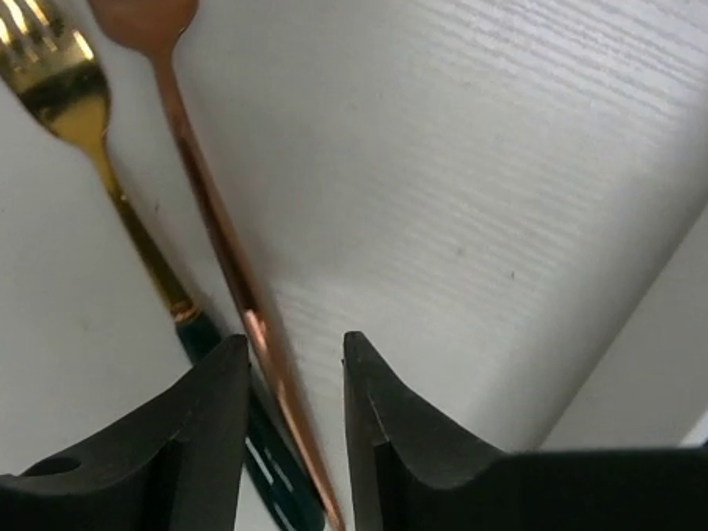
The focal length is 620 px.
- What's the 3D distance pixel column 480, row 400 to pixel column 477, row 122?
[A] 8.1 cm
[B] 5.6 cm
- [A] 8.1 cm
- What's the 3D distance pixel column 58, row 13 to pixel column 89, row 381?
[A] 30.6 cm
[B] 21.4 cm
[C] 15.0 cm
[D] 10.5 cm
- [D] 10.5 cm
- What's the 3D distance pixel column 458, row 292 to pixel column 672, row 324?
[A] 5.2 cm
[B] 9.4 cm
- [A] 5.2 cm
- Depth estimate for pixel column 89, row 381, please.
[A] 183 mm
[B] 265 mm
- [A] 183 mm
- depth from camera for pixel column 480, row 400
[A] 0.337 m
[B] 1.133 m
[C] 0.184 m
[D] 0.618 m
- [C] 0.184 m
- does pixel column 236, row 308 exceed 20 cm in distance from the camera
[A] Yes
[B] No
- [B] No
